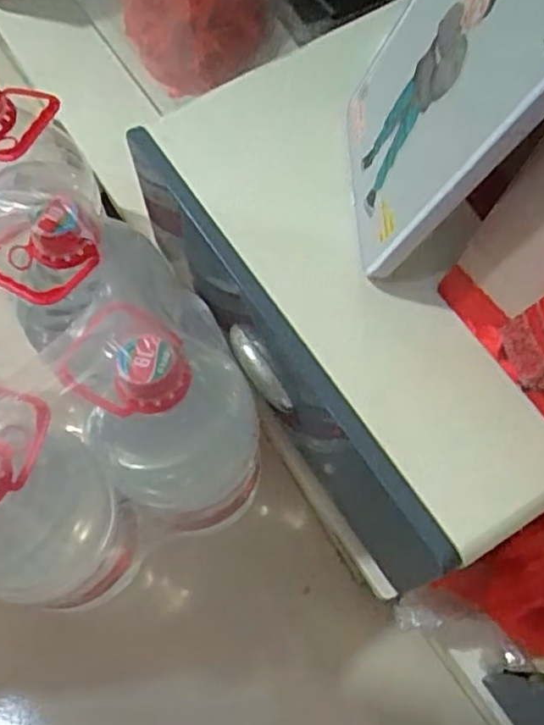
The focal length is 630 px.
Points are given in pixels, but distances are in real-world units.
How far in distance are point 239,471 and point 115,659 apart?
33.2 cm

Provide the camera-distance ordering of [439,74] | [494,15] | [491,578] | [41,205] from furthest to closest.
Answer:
1. [491,578]
2. [41,205]
3. [439,74]
4. [494,15]

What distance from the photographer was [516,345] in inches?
19.93

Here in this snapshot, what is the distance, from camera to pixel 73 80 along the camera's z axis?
104.1 centimetres

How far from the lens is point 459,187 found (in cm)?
44.6

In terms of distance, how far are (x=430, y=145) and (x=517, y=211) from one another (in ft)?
0.258

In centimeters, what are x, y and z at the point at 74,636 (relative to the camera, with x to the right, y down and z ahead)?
(-24.3, 33.8, 75.1)

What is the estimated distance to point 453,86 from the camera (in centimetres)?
46.1

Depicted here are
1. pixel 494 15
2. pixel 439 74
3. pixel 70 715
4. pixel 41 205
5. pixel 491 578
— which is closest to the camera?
pixel 494 15

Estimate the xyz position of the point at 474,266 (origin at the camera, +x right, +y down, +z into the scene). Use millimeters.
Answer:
(158, -74, 508)

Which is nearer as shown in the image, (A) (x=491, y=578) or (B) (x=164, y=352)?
(B) (x=164, y=352)

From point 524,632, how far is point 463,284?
32.8 cm

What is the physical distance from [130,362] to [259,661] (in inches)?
17.83

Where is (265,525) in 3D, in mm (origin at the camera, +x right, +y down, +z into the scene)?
(-9, 212, 805)

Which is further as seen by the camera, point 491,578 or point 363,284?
point 491,578

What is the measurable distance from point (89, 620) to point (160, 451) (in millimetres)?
312

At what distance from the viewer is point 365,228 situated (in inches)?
21.70

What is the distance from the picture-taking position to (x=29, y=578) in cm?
56.2

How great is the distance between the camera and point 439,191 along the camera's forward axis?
451 mm

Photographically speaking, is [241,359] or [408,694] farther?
[408,694]

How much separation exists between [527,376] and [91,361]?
0.346 m

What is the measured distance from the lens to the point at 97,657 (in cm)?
74.6

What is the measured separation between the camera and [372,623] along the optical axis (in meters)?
0.756
